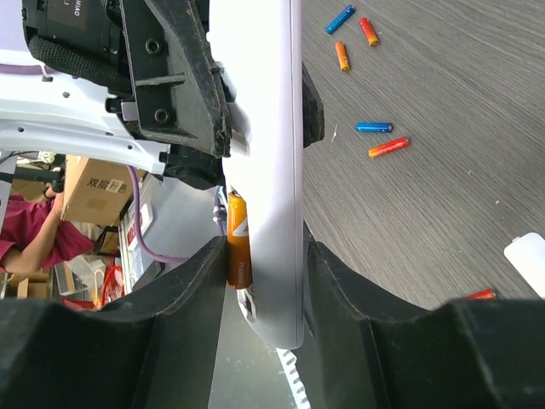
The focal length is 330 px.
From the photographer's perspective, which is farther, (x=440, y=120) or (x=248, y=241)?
(x=440, y=120)

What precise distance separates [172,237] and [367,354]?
0.685 m

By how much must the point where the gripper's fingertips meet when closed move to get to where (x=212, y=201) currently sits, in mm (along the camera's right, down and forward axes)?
(-107, -23, 451)

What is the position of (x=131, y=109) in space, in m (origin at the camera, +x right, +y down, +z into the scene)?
(-0.069, -0.046, 0.162)

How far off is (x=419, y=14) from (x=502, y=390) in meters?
0.409

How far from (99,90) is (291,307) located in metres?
0.258

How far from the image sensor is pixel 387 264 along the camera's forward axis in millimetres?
330

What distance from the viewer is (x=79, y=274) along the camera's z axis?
303.7 centimetres

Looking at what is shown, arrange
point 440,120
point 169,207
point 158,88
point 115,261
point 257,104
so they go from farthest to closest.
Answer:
point 115,261 > point 169,207 > point 440,120 > point 158,88 > point 257,104

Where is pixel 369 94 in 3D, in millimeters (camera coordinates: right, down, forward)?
(110, -127, 382)

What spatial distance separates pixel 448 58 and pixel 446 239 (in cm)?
17.4

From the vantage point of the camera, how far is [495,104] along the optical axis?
0.280 meters

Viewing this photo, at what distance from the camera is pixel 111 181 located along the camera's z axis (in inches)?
34.02

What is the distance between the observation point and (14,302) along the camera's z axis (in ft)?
0.110

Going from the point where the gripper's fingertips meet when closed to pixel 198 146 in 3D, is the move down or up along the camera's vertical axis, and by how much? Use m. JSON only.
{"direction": "up", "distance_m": 0.038}

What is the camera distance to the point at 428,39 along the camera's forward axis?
1.105 feet

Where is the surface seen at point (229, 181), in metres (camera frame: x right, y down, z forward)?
(-0.017, -0.009, 0.126)

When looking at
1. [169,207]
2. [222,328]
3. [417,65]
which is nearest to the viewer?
[417,65]

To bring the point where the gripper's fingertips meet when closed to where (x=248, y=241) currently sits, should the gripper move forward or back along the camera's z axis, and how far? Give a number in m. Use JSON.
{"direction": "back", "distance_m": 0.020}

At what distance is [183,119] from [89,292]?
3500 mm

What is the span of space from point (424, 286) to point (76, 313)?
31.1 centimetres

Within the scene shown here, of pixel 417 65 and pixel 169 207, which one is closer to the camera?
pixel 417 65

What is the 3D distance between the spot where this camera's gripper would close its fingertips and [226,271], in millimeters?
23

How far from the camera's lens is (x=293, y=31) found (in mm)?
90

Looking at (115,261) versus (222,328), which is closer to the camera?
(222,328)

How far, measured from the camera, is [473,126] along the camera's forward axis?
291mm

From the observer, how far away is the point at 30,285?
10.519 feet
